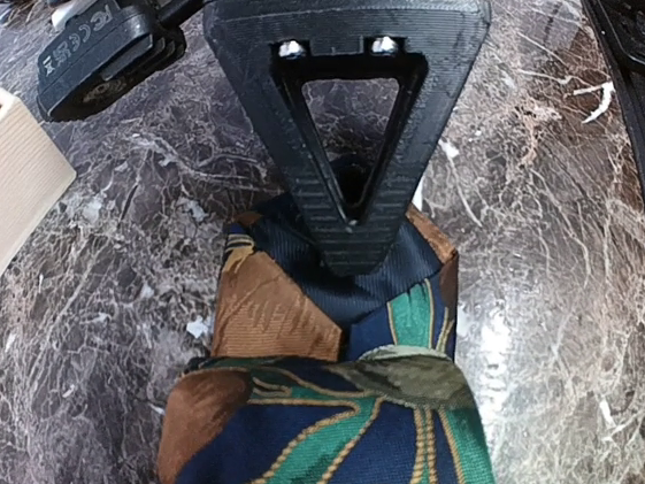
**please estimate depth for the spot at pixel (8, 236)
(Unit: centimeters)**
13.6 cm or so.

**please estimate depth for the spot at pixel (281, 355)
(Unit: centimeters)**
10.3 cm or so.

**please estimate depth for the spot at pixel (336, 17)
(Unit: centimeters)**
7.6 cm or so.

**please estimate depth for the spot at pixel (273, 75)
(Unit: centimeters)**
8.5 cm or so.

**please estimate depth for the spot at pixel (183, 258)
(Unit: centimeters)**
14.1 cm or so.

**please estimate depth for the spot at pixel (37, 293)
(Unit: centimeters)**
13.6 cm or so.

